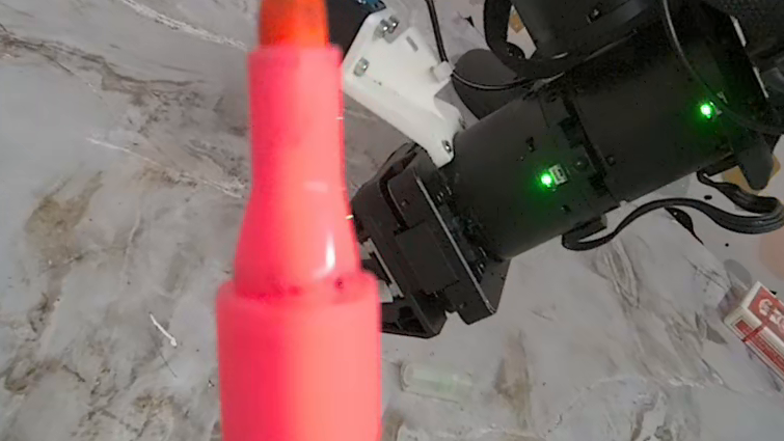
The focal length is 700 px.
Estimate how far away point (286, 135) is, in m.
0.06
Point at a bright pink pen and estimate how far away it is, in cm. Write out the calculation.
Location: (296, 302)
Opposite edges: (222, 392), (379, 388)
Size in pixels = √((379 - 222)² + (392 - 388)²) = 157 px
True size ≈ 1.4 cm
Distance from the camera = focal length · true size / size in pixels = 700 · 1.4 / 157 = 6.2 cm
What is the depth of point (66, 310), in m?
0.30
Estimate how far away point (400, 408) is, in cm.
35.1
